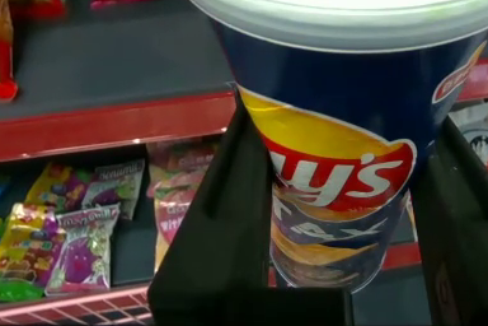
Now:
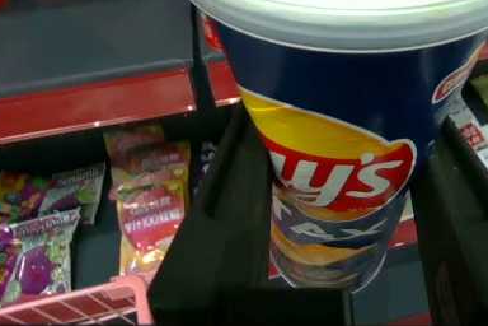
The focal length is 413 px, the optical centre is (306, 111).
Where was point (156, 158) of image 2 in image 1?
[193, 158]
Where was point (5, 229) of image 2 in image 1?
[51, 219]
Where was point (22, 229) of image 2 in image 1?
[66, 220]
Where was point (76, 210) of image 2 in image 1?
[116, 205]
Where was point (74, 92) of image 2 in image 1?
[127, 110]
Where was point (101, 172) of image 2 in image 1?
[140, 168]
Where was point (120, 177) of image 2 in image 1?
[157, 175]
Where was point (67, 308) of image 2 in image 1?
[109, 306]
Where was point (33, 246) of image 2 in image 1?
[76, 237]
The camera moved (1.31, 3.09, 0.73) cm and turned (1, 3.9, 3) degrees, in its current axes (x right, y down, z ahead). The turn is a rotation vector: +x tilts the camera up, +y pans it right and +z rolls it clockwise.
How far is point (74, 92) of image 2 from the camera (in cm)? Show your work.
In image 1: (127, 110)
Lens distortion: small
With the camera's turn undone = (127, 110) rotated by (-1, -3.9, -3) degrees = (93, 128)
Disparity in y = 128 - 92 = 36 px
Pixels from centre = 128 - 111 = 17 px
Depth = (focal length * move down - pixels from centre * move ahead) / disparity = (413 * 3.09 - 17 * 0.73) / 36 = (1276.17 - 12.41) / 36 = 1263.76 / 36 = 35.1 cm
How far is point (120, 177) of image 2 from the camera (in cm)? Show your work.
In image 1: (157, 175)
Lens distortion: small
With the camera's turn undone = (157, 175) rotated by (-1, -3.9, -3) degrees = (128, 193)
Disparity in y = 193 - 177 = 16 px
Pixels from centre = 193 - 111 = 82 px
Depth = (focal length * move down - pixels from centre * move ahead) / disparity = (413 * 3.09 - 82 * 0.73) / 16 = (1276.17 - 59.86) / 16 = 1216.31 / 16 = 76.0 cm
